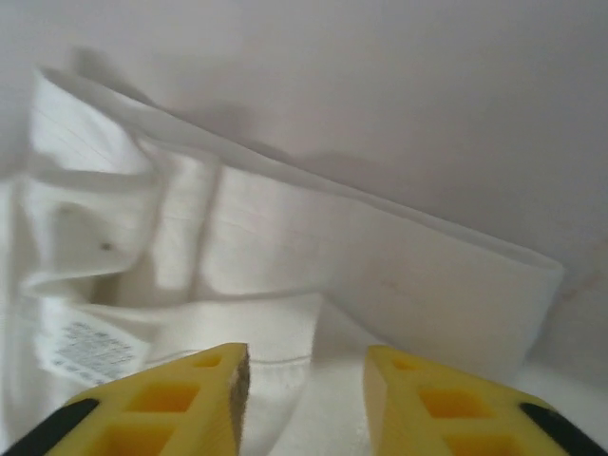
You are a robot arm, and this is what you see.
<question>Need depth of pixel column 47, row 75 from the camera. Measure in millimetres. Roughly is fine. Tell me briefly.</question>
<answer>Maybe 151 mm.</answer>
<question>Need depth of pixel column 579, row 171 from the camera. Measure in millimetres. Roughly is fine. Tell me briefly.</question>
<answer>Maybe 92 mm.</answer>
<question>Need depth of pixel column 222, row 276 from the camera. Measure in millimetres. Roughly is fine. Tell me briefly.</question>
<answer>Maybe 128 mm.</answer>
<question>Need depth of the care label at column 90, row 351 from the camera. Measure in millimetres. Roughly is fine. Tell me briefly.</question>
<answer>Maybe 122 mm.</answer>
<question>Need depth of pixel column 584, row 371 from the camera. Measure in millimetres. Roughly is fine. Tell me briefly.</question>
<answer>Maybe 94 mm.</answer>
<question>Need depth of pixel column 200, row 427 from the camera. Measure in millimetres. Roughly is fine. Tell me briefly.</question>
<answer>Maybe 58 mm.</answer>
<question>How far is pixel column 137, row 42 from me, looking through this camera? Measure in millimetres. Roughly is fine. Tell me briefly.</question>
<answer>Maybe 144 mm.</answer>
